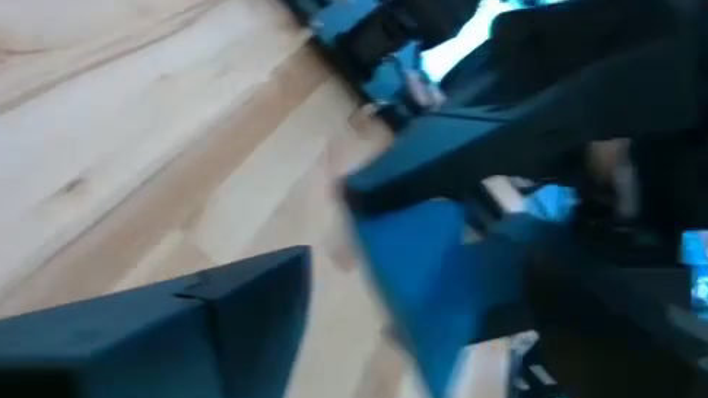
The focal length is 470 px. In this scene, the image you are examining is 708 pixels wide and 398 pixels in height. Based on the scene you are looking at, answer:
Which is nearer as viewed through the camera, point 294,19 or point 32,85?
point 32,85

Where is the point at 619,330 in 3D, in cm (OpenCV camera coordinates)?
(4.0, 2.0, 6.9)

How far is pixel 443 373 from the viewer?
10.3cm

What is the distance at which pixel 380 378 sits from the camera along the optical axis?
0.39m

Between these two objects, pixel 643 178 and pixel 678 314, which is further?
pixel 643 178

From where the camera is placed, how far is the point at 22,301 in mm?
242

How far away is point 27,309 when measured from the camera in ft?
0.80

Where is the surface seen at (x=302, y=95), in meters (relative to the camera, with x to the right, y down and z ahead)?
(-0.050, -0.103, 0.472)

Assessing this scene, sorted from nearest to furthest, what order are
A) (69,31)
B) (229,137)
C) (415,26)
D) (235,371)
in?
(235,371), (69,31), (229,137), (415,26)

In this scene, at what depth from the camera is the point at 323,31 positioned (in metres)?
0.51

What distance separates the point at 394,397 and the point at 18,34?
369 mm

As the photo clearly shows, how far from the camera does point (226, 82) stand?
1.330 ft

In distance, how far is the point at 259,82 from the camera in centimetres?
43.4

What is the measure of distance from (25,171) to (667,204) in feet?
1.00

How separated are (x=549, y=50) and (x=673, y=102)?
32mm

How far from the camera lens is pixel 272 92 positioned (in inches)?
17.34

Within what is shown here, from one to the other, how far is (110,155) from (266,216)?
118 mm

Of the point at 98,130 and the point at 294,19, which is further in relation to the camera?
the point at 294,19

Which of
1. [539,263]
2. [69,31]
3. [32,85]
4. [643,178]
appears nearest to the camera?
[539,263]

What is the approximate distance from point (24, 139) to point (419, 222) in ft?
0.87

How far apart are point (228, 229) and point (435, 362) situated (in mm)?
266

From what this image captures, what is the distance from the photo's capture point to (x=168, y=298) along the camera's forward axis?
70 mm

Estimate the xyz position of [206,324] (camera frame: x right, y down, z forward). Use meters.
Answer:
(-0.020, 0.017, 0.065)
